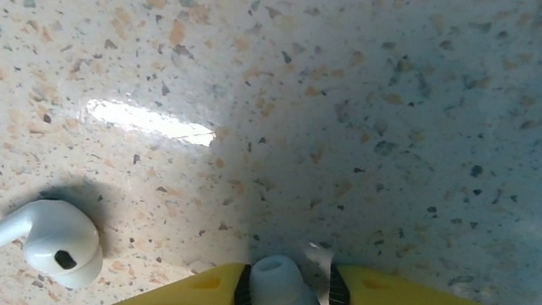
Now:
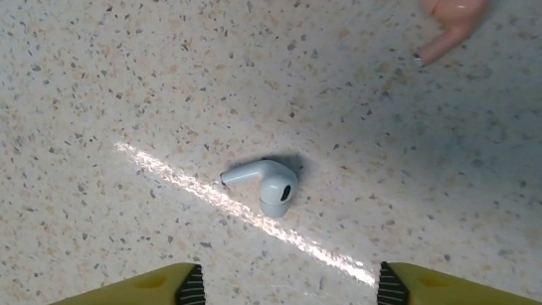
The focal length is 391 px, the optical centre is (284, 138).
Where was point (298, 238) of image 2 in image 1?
hidden
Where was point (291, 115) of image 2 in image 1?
[47, 120]
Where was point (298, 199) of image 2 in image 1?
[119, 243]
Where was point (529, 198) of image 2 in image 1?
[492, 193]
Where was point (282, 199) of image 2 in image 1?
[67, 267]
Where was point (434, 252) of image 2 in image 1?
hidden
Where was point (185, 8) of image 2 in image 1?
out of view
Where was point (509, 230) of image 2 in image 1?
[463, 248]
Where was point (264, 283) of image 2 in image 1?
out of view
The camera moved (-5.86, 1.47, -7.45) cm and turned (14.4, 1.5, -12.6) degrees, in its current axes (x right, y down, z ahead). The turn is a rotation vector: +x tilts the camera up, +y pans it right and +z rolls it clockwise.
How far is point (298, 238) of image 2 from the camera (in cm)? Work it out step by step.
Same point in image 1: hidden, so can't triangulate
Depth by eye ≈ 16.7 cm
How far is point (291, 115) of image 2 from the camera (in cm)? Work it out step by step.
Same point in image 1: (47, 120)
Lens distortion: small
With the camera's turn undone = (47, 120) rotated by (-14.4, -1.5, 12.6) degrees = (31, 165)
Parallax in x = 31 − 291 = -260 px
Pixels from centre = 31 − 284 = -253 px
Depth = (focal length × move right − pixels from centre × move ahead) / parallax = (391 × (-5.86) − (-253) × (-7.45)) / (-260) = (-2291.26 − 1884.85) / (-260) = -4176.11 / (-260) = 16.1 cm
